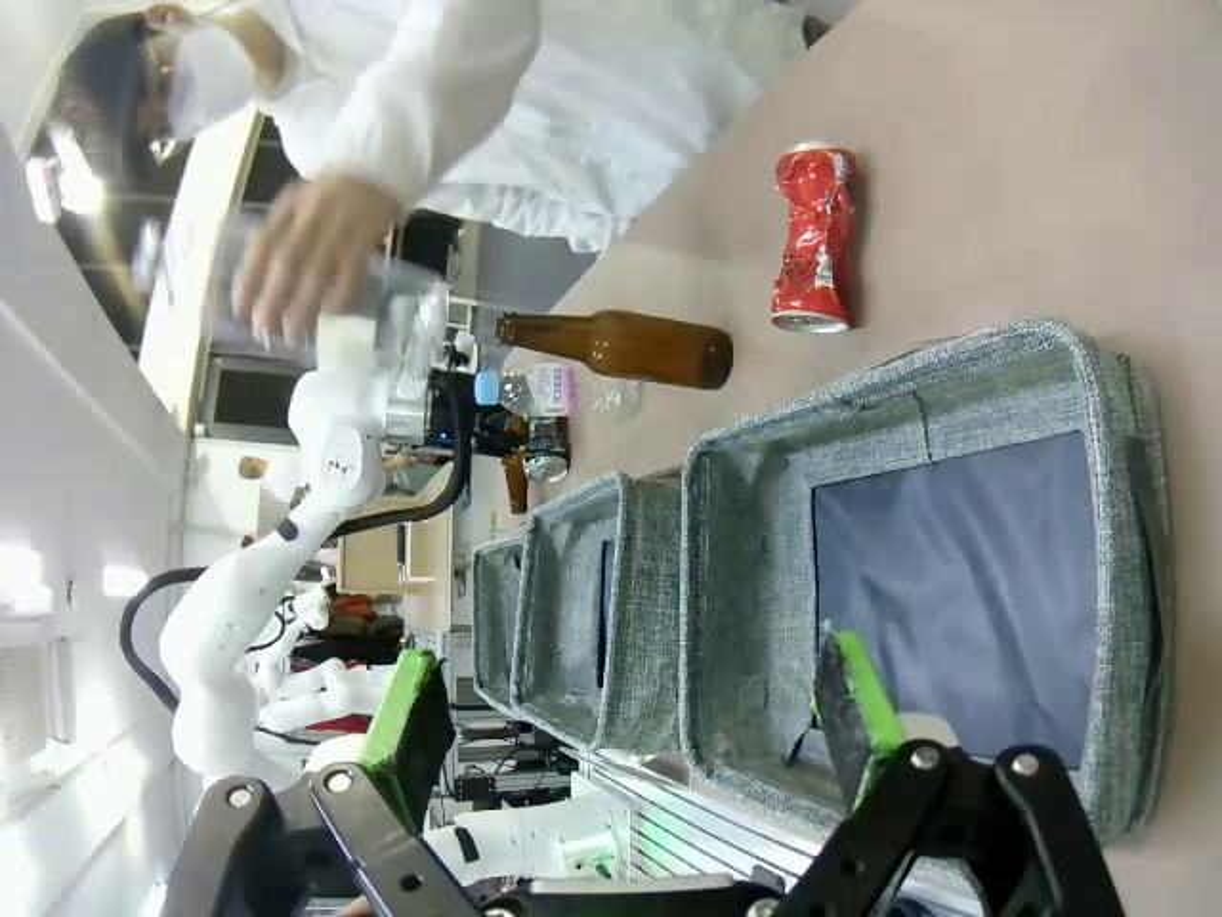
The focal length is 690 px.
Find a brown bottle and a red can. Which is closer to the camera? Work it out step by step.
Brown bottle: pixel (625, 344), depth: about 51.9 cm
Red can: pixel (816, 172), depth: about 41.2 cm
Compare the depths: 41.2 < 51.9
Closer: red can
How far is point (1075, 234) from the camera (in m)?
0.27
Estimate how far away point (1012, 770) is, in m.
0.09
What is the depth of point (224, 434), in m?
4.69
